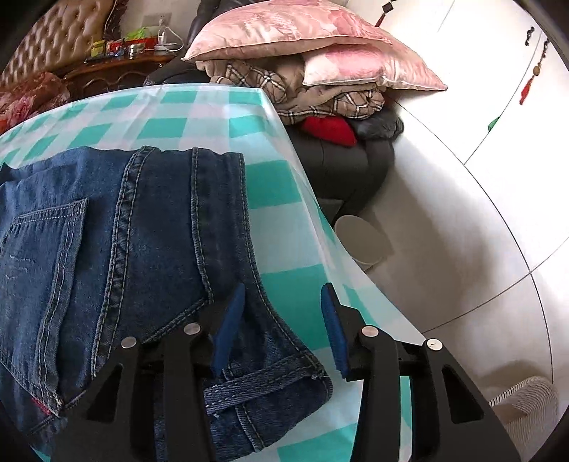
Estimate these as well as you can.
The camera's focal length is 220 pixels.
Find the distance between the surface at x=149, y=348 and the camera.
6.3 cm

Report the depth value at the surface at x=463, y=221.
53.0 cm

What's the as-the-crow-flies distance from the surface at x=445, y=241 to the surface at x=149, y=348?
79.5 cm

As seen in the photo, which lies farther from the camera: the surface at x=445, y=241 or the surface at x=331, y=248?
the surface at x=445, y=241

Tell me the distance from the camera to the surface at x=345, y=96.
56.5 cm

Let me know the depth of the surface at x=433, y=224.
64.2 cm

